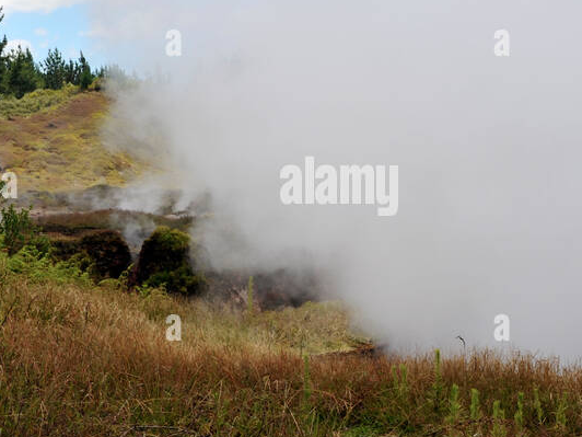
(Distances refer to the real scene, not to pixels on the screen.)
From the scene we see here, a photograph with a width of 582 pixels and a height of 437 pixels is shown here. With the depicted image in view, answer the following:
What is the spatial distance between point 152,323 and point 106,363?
2.42m

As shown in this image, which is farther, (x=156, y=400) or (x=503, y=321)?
(x=503, y=321)

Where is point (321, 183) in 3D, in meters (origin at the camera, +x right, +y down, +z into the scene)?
(0.46, -0.52, 14.10)

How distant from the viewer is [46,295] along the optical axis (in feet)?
29.0

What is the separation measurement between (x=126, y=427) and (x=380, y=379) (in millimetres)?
2741

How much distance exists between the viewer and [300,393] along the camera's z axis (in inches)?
276

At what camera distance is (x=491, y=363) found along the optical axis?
25.8ft

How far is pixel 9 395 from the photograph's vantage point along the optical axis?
5.79m

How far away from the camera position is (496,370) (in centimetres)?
770

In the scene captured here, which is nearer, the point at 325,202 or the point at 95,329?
the point at 95,329

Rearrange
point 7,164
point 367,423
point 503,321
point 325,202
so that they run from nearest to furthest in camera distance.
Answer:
point 367,423 → point 503,321 → point 325,202 → point 7,164

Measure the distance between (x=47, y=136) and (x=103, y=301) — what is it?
19483 millimetres

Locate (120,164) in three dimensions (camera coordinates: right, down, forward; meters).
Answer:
(-4.33, -1.36, 24.14)

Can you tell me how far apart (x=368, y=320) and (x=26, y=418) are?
6.68 m

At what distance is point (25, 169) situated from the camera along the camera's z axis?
2463 cm

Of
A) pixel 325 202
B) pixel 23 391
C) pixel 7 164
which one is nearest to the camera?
pixel 23 391

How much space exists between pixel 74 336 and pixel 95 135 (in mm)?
19744

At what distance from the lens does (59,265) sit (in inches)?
447

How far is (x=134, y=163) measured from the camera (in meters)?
23.9

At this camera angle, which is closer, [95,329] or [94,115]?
[95,329]

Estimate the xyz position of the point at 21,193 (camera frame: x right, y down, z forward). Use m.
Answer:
(-5.22, -0.48, 18.40)

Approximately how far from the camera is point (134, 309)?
10011mm

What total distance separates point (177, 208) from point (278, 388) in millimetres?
8023
